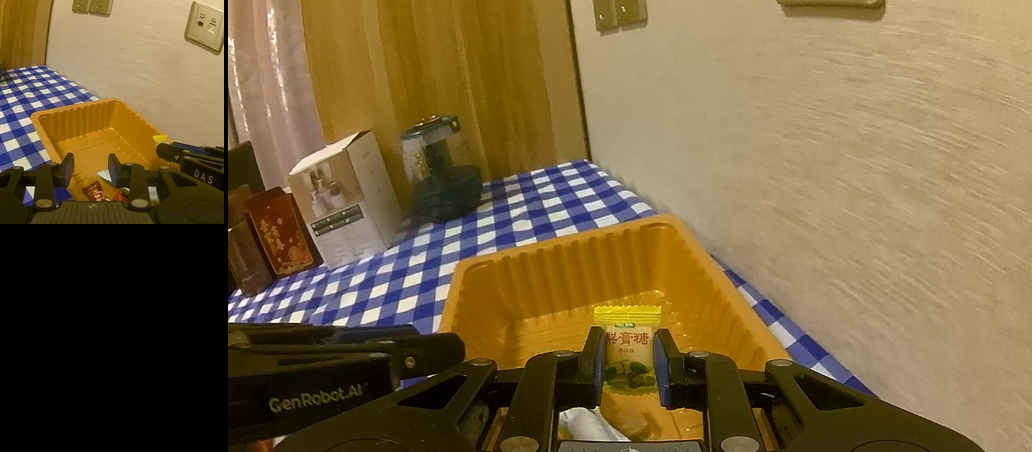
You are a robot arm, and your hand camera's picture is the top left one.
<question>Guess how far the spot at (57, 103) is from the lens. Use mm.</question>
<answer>432</answer>
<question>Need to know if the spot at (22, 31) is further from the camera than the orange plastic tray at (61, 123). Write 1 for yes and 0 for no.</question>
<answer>1</answer>
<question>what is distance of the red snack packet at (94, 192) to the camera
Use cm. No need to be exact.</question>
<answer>24</answer>
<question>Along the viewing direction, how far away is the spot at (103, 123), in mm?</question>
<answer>377</answer>
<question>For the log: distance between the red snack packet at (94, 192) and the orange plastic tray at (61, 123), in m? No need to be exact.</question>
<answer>0.14</answer>
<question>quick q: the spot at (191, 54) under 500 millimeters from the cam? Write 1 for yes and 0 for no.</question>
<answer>1</answer>
